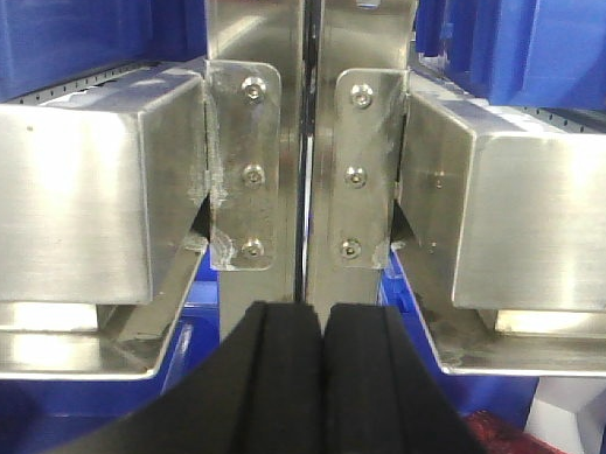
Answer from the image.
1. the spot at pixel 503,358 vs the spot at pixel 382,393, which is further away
spot at pixel 503,358
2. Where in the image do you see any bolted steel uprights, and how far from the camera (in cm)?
307,140, 34.0 centimetres
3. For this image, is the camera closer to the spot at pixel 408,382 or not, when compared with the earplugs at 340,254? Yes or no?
can't see any earplugs
